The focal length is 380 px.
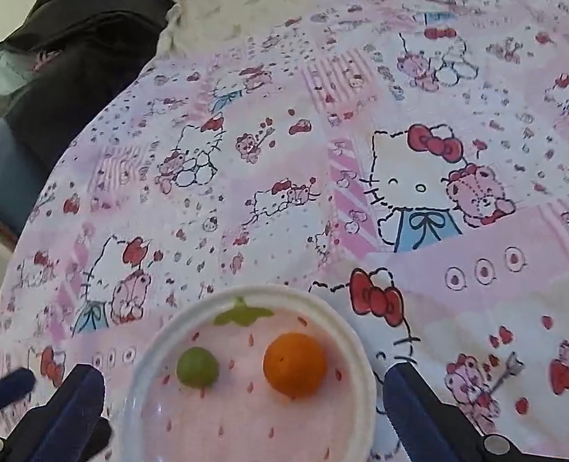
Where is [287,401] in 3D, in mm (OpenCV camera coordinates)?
(4, 118, 245)

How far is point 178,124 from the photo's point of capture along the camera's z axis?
20.98 inches

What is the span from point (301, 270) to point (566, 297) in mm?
195

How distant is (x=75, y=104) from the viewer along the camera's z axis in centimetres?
71.8

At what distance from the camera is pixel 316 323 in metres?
0.257

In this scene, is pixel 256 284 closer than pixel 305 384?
No

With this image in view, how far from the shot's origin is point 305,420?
23.1cm

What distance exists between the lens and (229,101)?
0.511 m

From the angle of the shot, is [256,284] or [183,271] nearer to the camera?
[256,284]

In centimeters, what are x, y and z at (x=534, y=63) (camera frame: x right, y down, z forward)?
(27.1, -18.3, 31.1)

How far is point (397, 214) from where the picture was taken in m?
0.284

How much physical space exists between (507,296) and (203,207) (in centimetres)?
30.4

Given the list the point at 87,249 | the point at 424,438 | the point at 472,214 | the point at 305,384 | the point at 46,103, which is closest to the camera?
the point at 424,438

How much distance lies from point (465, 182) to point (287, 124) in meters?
0.222

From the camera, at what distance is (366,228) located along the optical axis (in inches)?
11.11

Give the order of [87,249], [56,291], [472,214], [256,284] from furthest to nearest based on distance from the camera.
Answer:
[87,249]
[56,291]
[256,284]
[472,214]

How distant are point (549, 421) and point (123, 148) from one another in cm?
59.5

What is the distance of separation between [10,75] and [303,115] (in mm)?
979

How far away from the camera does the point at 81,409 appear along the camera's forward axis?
0.277ft

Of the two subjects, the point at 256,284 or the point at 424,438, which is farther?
the point at 256,284

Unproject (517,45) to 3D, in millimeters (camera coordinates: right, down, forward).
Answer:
(273, -219, 340)

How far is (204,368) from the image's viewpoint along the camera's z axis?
26.7 centimetres

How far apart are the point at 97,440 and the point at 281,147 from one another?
1.107 ft
